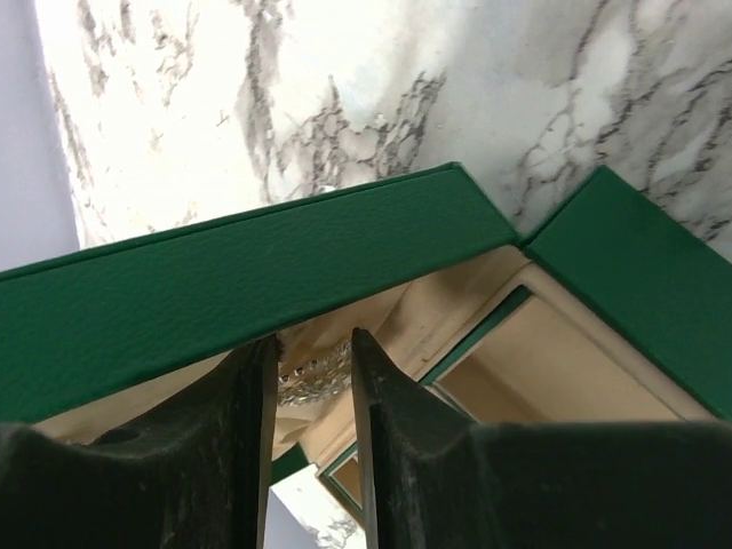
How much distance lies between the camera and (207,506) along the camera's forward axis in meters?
0.07

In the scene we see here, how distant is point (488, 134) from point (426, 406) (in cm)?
13.0

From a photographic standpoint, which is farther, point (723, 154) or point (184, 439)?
point (723, 154)

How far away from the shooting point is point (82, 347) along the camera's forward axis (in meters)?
0.10

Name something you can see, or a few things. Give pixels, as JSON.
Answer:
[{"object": "chain", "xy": [312, 375]}]

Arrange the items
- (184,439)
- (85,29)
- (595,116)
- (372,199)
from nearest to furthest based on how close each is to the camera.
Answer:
(184,439), (372,199), (595,116), (85,29)

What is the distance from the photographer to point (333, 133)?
238mm

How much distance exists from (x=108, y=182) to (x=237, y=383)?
440 millimetres

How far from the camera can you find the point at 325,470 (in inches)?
11.42

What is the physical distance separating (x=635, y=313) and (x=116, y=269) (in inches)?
5.12

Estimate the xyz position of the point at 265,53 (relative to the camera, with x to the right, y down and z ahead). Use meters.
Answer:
(-0.049, -0.109, 0.240)

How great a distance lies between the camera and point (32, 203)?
0.55 metres

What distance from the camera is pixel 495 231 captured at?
0.14 metres

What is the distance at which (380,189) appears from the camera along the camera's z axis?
0.454 ft

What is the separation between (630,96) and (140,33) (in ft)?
0.93

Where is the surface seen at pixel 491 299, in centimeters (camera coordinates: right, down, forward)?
(3.6, 0.7, 14.7)

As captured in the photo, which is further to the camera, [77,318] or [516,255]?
[516,255]

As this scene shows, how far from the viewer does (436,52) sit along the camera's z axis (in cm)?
18.5
